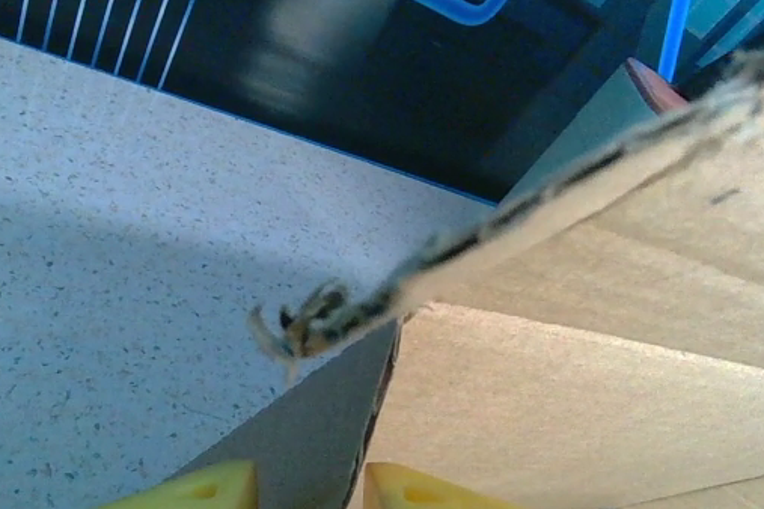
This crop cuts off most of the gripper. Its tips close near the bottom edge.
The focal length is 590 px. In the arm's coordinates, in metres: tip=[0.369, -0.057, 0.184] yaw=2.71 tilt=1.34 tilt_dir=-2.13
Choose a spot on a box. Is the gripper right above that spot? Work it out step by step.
Box: at (326, 431)
Going straight down, the gripper lands at: (310, 494)
Gap right in the picture ≈ -0.002 m
Gap up in the picture ≈ 0.007 m
Picture right, in the arm's axes = (cos(yaw), sin(yaw)) = (cos(2.71), sin(2.71)) = (-0.908, 0.418)
Picture up, in the arm's axes = (-sin(yaw), cos(yaw)) = (-0.418, -0.908)
Move = gap right · picture right + gap up · picture up = -0.002 · (-0.908, 0.418) + 0.007 · (-0.418, -0.908) = (-0.001, -0.007) m
New position = tip + move = (0.369, -0.057) + (-0.001, -0.007) = (0.368, -0.064) m
Distance to move = √((-0.001)² + (-0.007)²) = 0.007 m
Lined up (within 0.02 m)? 0.007 < 0.02, so yes
